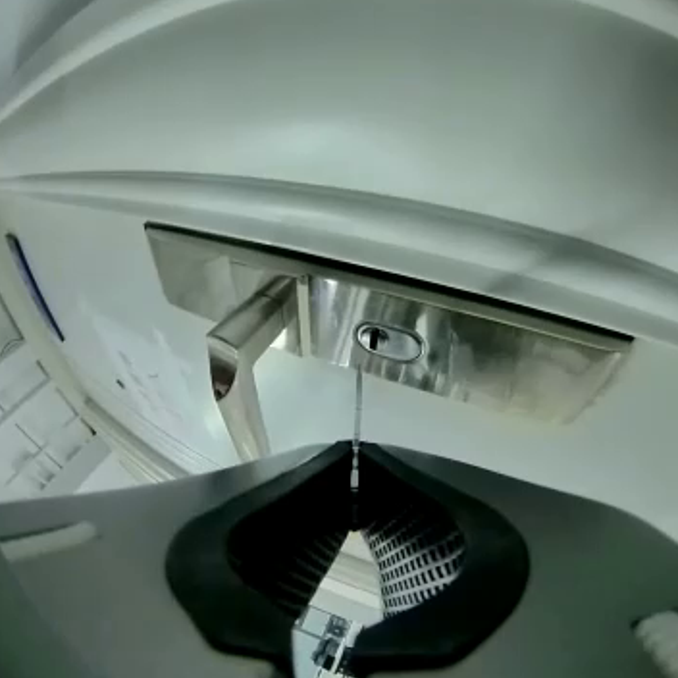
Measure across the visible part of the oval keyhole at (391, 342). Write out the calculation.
Actual size ≈ 3.8 cm
Endpoints: (354, 333), (422, 350)
Size in the image = sqrt((422 - 354)^2 + (350 - 333)^2) = 70 px
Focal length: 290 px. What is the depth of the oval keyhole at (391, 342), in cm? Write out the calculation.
Distance from the camera = focal length * actual size / size in the image = 290 * 3.8 / 70 = 15.7 cm
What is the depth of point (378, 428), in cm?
22.4
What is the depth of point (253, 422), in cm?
17.6
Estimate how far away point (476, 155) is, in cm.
6.9
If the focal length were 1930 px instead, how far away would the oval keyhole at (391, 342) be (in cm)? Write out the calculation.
Distance from the camera = focal length * actual size / size in the image = 1930 * 3.8 / 70 = 104.8 cm
